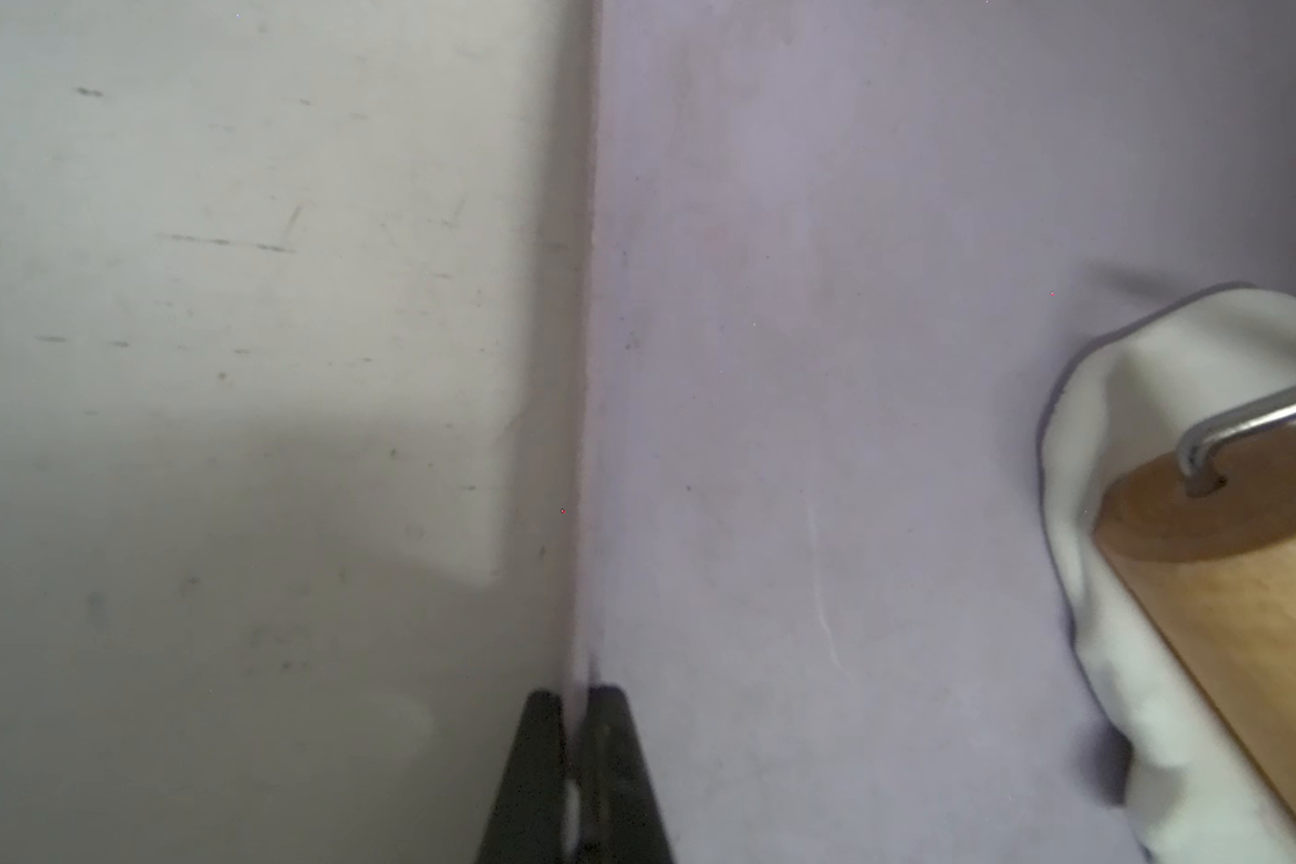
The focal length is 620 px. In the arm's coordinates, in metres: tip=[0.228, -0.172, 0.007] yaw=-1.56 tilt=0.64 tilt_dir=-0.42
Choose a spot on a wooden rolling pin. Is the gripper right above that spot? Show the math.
Wooden rolling pin: at (1288, 608)
Where the gripper would land: (558, 708)
Offset right in the picture ≈ 0.105 m
Offset up in the picture ≈ 0.015 m
Picture right, in the arm's axes = (cos(yaw), sin(yaw)) = (cos(-1.56), sin(-1.56)) = (0.011, -1.000)
Picture up, in the arm's axes = (-sin(yaw), cos(yaw)) = (1.000, 0.011)
Move = offset right × picture right + offset up × picture up = 0.105 × (0.011, -1.000) + 0.015 × (1.000, 0.011) = (0.016, -0.105) m
Target = tip + move = (0.228, -0.172) + (0.016, -0.105) = (0.244, -0.277) m
Distance to move = √(0.016² + (-0.105)²) = 0.106 m
Lined up (within 0.02 m)? 0.106 ≥ 0.02, so no
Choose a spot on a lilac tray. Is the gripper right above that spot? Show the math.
Lilac tray: at (834, 213)
Where the gripper would land: (558, 708)
Offset right in the picture ≈ 0.054 m
Offset up in the picture ≈ 0.079 m
Picture right, in the arm's axes = (cos(yaw), sin(yaw)) = (cos(-1.56), sin(-1.56)) = (0.011, -1.000)
Picture up, in the arm's axes = (-sin(yaw), cos(yaw)) = (1.000, 0.011)
Move = offset right × picture right + offset up × picture up = 0.054 × (0.011, -1.000) + 0.079 × (1.000, 0.011) = (0.080, -0.053) m
Target = tip + move = (0.228, -0.172) + (0.080, -0.053) = (0.308, -0.225) m
Distance to move = √(0.080² + (-0.053)²) = 0.096 m
Lined up (within 0.02 m)? 0.096 ≥ 0.02, so no
